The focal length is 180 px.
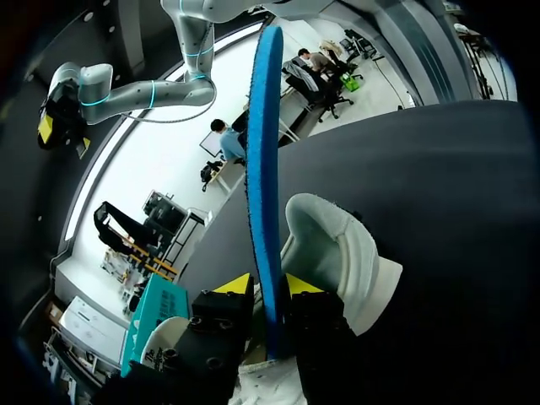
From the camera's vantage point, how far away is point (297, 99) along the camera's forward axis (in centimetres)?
349.0

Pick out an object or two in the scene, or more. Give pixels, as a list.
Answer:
- insole (263, 170)

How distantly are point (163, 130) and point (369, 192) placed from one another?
3.207 metres

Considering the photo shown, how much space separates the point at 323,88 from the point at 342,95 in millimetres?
983

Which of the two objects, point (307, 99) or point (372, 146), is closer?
point (372, 146)

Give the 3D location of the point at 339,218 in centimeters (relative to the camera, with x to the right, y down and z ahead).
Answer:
(4.9, 0.8, 11.7)

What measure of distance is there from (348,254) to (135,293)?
328.4cm

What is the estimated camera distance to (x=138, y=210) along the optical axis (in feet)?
7.795

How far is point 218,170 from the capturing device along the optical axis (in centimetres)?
245.9

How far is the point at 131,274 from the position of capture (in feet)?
7.638

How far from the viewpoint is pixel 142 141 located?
230.5cm

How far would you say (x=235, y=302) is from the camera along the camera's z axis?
77mm

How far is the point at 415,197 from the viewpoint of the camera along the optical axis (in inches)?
6.08

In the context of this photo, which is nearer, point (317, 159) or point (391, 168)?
point (391, 168)

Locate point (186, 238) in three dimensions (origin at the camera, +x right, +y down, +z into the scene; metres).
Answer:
(-1.401, 0.540, 2.808)

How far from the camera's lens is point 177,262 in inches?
108.12

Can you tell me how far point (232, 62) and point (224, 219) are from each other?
374.2 cm

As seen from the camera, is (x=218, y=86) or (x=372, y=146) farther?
(x=218, y=86)
